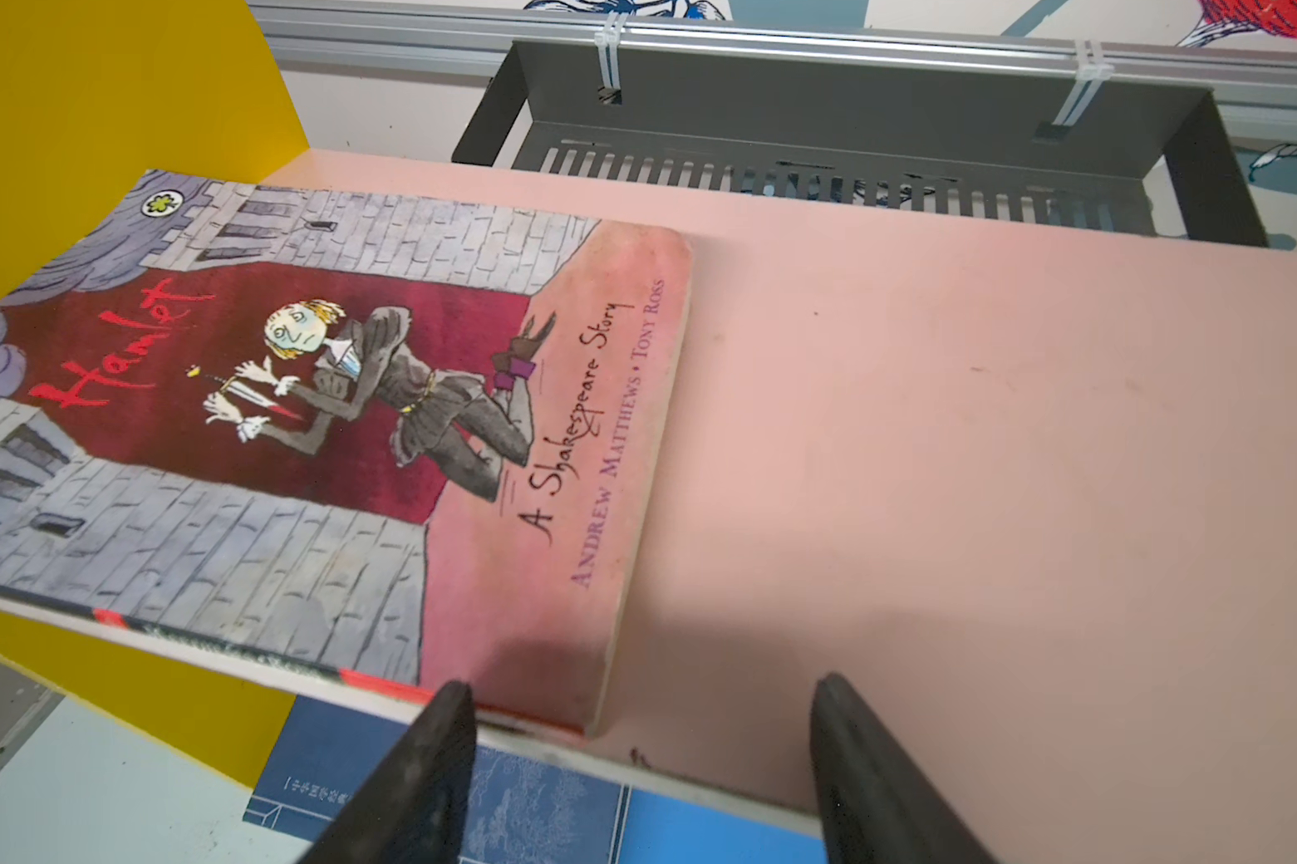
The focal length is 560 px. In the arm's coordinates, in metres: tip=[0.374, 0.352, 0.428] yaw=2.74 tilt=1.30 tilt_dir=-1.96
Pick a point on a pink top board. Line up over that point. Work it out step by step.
Pink top board: at (1058, 456)
Going straight down, the gripper lands at: (640, 724)
Error right in the image ~ 0.105 m
Error up in the image ~ 0.057 m
Image right, in the arm's axes = (cos(yaw), sin(yaw)) = (cos(2.74), sin(2.74)) = (-0.920, 0.391)
Image up, in the arm's axes = (-sin(yaw), cos(yaw)) = (-0.391, -0.920)
Move = error right * image right + error up * image up = 0.105 * (-0.920, 0.391) + 0.057 * (-0.391, -0.920) = (-0.119, -0.011) m
Target = tip + move = (0.374, 0.352) + (-0.119, -0.011) = (0.255, 0.341) m
Distance to move = sqrt((-0.119)**2 + (-0.011)**2) = 0.120 m
Lined up before the move (within 0.02 m)? 0.120 >= 0.02, so no
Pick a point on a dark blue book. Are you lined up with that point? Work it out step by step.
Dark blue book: at (539, 809)
Going straight down, the gripper lands at: (640, 724)
Error right in the image ~ -0.059 m
Error up in the image ~ 0.037 m (as if seen from straight overhead; perspective puts the point's pixel below the landing spot)
Image right, in the arm's axes = (cos(yaw), sin(yaw)) = (cos(2.74), sin(2.74)) = (-0.920, 0.391)
Image up, in the arm's axes = (-sin(yaw), cos(yaw)) = (-0.391, -0.920)
Move = error right * image right + error up * image up = -0.059 * (-0.920, 0.391) + 0.037 * (-0.391, -0.920) = (0.040, -0.057) m
Target = tip + move = (0.374, 0.352) + (0.040, -0.057) = (0.414, 0.295) m
Distance to move = sqrt(0.040**2 + (-0.057)**2) = 0.070 m
Lined up (within 0.02 m)? 0.070 >= 0.02, so no
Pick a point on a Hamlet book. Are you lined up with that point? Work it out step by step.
Hamlet book: at (282, 429)
Going straight down, the gripper lands at: (640, 724)
Error right in the image ~ -0.087 m
Error up in the image ~ 0.059 m
Image right, in the arm's axes = (cos(yaw), sin(yaw)) = (cos(2.74), sin(2.74)) = (-0.920, 0.391)
Image up, in the arm's axes = (-sin(yaw), cos(yaw)) = (-0.391, -0.920)
Move = error right * image right + error up * image up = -0.087 * (-0.920, 0.391) + 0.059 * (-0.391, -0.920) = (0.057, -0.088) m
Target = tip + move = (0.374, 0.352) + (0.057, -0.088) = (0.431, 0.264) m
Distance to move = sqrt(0.057**2 + (-0.088)**2) = 0.105 m
Lined up (within 0.02 m)? 0.105 >= 0.02, so no
